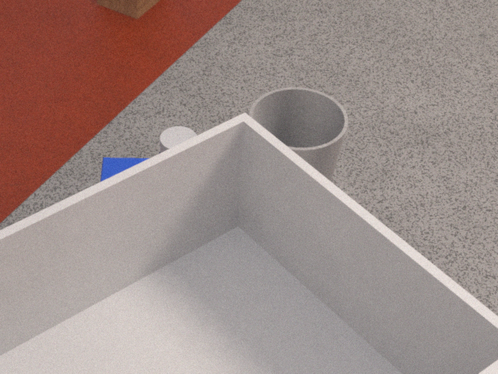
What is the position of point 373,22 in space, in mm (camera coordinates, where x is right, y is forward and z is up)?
(135, 1197, 178)

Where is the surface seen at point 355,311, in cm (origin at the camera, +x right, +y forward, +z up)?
(8.3, 86.0, -9.7)

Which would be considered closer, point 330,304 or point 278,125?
point 330,304

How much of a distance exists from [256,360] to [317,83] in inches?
14.22

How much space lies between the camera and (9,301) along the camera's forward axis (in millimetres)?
813

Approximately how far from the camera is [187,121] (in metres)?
1.060

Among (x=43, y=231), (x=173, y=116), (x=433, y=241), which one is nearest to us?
(x=43, y=231)

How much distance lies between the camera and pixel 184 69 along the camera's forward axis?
3.678ft

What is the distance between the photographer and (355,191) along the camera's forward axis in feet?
3.275

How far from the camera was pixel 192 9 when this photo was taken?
2.327m

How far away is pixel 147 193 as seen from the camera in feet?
2.779

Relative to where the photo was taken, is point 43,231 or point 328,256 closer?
point 43,231

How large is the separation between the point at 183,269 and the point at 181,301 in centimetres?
3.6

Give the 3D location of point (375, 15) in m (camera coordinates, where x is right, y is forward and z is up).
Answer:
(0.138, 1.207, 0.187)

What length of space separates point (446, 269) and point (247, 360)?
7.78 inches

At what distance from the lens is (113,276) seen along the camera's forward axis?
34.58 inches

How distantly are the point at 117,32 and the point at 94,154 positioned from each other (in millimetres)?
1275

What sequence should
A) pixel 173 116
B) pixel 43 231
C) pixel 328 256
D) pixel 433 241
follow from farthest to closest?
pixel 173 116 → pixel 433 241 → pixel 328 256 → pixel 43 231

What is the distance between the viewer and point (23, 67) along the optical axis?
7.072 ft

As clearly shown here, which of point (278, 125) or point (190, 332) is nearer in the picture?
point (190, 332)

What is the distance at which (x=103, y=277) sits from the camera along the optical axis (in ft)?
2.857

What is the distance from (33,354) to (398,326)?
278 millimetres

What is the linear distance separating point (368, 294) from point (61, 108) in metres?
1.328
